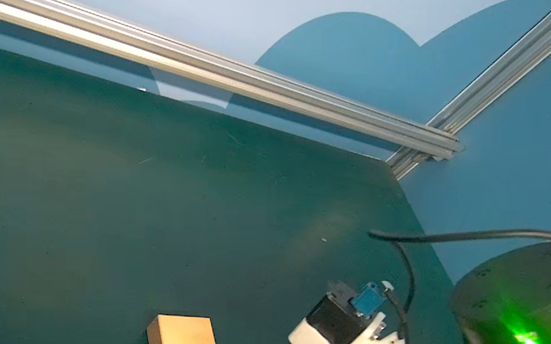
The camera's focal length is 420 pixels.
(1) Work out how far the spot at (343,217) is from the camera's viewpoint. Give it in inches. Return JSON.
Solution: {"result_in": 29.1}
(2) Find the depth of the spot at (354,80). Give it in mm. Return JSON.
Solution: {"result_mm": 808}
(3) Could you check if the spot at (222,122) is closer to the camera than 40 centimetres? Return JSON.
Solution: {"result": false}
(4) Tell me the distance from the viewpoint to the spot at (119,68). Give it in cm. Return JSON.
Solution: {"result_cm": 58.3}
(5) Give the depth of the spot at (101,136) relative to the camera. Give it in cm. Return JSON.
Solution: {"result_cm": 50.7}
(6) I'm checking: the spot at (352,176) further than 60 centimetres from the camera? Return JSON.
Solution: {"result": true}
